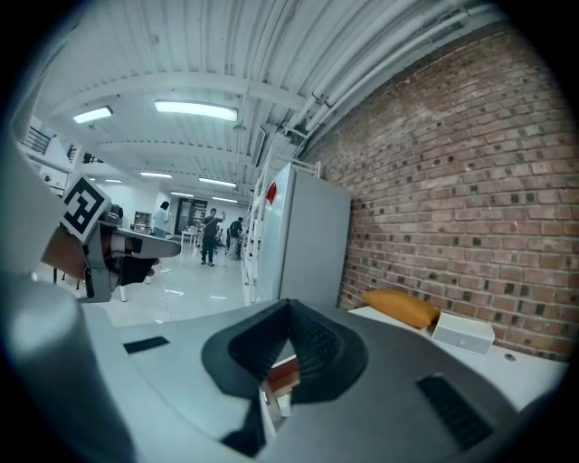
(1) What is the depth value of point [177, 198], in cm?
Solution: 386.1 cm
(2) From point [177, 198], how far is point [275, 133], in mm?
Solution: 4253 mm
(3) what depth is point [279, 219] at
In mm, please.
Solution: 805 mm
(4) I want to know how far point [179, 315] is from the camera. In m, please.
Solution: 1.173 m
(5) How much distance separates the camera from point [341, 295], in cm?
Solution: 103.9 cm
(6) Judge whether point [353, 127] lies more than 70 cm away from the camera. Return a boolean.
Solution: true
